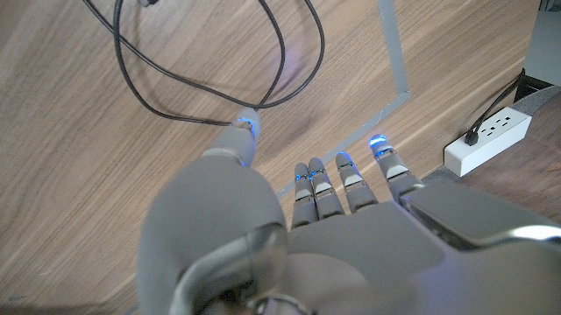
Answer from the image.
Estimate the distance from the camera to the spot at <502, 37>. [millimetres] About 305 millimetres.
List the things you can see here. robot hand, black cable, white power strip, grey tape, wooden surface
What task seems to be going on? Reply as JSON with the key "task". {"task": "reaching for a black cable on a wooden surface"}
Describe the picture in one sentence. A grey robot hand with blue-lit fingertips is held over a wood-grain surface with a loose black cable, grey tape and a white power strip.
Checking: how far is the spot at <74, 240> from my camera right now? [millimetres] About 323 millimetres.
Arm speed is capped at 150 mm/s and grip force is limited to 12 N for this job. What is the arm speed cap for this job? 150 mm/s
